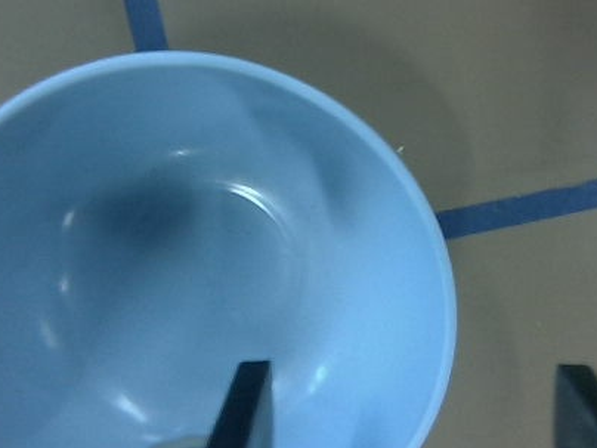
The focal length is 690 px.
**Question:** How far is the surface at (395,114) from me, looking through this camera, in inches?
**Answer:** 8.3

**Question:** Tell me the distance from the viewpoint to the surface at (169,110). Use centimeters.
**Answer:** 19.3

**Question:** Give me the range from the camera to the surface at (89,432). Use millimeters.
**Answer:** 213

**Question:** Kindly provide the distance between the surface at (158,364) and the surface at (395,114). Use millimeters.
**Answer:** 108

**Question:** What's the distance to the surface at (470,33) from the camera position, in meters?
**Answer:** 0.205

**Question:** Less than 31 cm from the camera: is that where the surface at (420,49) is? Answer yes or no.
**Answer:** yes

